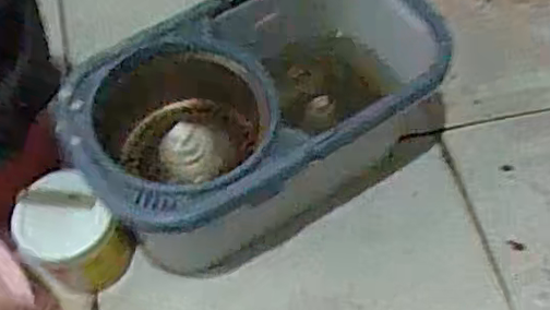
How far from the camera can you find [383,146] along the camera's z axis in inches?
36.56

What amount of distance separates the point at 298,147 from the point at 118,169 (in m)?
0.189

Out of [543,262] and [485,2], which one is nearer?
[543,262]

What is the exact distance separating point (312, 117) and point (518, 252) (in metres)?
0.323

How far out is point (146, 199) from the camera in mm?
686

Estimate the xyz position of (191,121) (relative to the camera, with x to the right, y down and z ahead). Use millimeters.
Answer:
(-95, -38, 783)

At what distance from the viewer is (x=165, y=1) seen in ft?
3.688

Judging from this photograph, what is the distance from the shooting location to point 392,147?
36.59 inches

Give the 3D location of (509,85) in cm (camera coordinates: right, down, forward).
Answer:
(33.4, -9.9, 98.1)

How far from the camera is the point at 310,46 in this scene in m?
0.906

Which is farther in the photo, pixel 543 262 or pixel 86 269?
pixel 543 262

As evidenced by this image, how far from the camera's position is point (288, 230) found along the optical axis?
880 mm

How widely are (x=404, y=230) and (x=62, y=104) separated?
0.446 meters

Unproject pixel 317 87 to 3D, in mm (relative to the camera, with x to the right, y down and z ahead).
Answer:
(56, -89, 921)

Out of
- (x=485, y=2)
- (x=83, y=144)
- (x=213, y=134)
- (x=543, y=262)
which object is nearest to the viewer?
(x=83, y=144)

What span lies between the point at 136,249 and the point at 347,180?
0.949 ft

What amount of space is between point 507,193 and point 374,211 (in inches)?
7.38

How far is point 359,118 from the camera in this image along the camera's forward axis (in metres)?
0.744

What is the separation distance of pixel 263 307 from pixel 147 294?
143 mm

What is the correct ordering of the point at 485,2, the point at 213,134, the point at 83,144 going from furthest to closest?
the point at 485,2, the point at 213,134, the point at 83,144

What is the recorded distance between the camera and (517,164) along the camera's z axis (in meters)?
0.943

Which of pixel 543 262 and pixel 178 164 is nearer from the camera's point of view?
pixel 178 164

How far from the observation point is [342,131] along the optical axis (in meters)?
0.743
